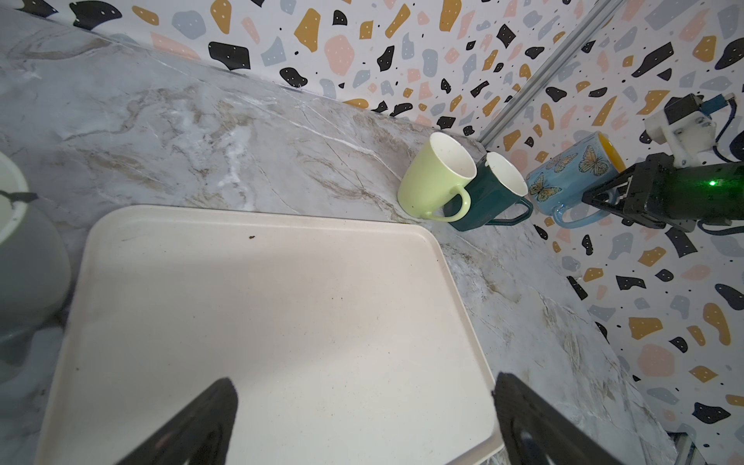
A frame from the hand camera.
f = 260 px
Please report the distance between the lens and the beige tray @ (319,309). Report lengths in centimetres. 26.9 centimetres.
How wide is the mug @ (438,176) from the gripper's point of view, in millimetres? 90 millimetres.
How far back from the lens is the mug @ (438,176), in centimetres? 34.9 centimetres.
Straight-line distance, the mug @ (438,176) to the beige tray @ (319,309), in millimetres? 221 millimetres.
